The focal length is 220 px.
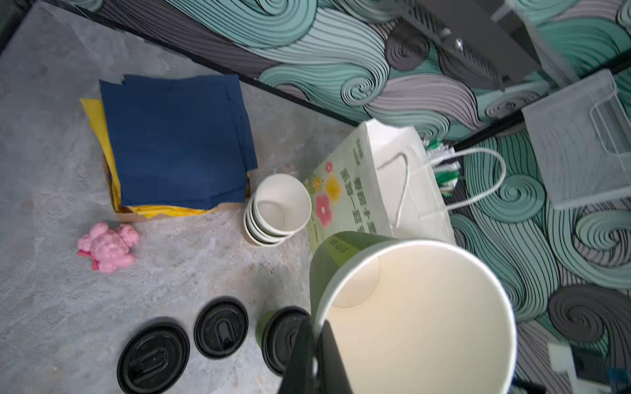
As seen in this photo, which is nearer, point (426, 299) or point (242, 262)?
point (426, 299)

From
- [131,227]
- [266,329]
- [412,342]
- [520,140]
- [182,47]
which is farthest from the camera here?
[520,140]

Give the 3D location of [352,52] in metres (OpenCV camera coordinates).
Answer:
(0.105, -0.350, 0.549)

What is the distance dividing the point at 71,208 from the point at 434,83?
0.844m

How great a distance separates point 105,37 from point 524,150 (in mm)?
1108

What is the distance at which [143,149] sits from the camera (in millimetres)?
368

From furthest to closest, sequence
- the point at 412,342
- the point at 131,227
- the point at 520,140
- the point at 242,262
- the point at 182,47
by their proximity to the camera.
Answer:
the point at 520,140 > the point at 182,47 > the point at 242,262 > the point at 131,227 > the point at 412,342

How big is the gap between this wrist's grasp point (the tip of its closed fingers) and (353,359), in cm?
6.0

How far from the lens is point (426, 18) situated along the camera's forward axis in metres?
0.331

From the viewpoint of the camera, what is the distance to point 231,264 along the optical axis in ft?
1.413

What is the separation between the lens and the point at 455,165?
0.497 m

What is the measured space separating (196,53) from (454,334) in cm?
69.1

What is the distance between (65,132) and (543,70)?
1048 mm

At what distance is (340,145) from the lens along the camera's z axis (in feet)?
1.225

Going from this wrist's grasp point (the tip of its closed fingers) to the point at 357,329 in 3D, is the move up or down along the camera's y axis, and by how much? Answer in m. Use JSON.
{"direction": "down", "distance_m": 0.032}

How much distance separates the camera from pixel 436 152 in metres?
0.501

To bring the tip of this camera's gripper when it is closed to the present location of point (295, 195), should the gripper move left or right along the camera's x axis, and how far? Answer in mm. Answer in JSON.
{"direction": "left", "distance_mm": 24}

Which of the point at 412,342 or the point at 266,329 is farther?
the point at 266,329

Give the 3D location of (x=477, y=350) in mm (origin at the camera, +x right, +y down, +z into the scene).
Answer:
(78, 64, 103)

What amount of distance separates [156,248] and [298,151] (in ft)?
1.208

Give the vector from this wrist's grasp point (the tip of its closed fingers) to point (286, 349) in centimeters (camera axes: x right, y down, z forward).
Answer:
(-3.3, 14.5, 22.2)

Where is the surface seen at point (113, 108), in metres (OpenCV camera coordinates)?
(-0.314, -0.142, 0.353)

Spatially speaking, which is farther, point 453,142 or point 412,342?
point 453,142

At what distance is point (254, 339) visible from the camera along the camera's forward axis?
411 millimetres

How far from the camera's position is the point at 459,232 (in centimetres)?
81.7

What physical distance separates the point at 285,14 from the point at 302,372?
0.593m

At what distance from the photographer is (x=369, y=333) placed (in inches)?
5.90
